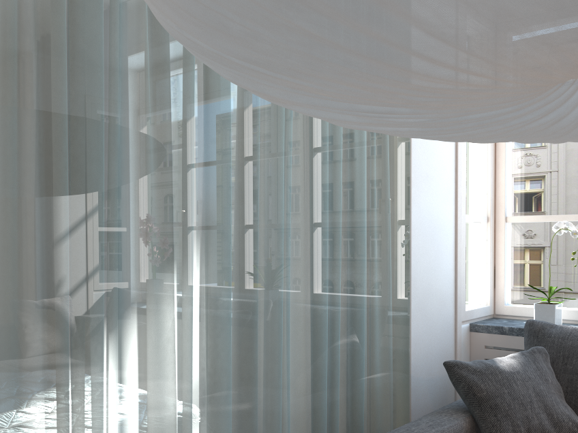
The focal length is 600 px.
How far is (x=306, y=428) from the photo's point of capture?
2109 millimetres

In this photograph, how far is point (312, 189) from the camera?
7.14 feet

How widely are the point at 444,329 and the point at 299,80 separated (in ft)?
7.55

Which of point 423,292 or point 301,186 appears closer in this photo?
point 301,186

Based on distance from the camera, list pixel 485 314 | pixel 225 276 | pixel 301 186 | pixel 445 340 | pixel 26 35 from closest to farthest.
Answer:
pixel 26 35, pixel 225 276, pixel 301 186, pixel 445 340, pixel 485 314

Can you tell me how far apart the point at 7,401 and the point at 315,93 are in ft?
3.21

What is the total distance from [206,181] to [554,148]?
205ft

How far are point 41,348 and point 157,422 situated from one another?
0.41 meters

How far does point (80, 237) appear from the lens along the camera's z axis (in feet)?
4.89

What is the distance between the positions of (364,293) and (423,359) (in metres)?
0.60

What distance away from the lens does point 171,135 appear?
1710 millimetres

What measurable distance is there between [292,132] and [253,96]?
209 millimetres

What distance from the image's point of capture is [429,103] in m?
0.89

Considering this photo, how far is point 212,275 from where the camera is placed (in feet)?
5.91

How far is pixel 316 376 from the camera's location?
2.16 m

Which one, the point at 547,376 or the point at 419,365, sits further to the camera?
the point at 419,365

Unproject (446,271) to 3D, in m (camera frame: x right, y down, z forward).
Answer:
(0.78, 0.27, 2.96)

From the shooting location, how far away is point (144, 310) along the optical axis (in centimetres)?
162

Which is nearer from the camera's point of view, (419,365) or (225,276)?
(225,276)

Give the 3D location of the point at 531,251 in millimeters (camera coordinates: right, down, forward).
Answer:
(24176, 3476, 59122)

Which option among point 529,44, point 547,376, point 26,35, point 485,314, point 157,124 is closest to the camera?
point 529,44

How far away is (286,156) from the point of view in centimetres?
207

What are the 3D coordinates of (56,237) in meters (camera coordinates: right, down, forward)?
(-0.55, 0.05, 1.44)
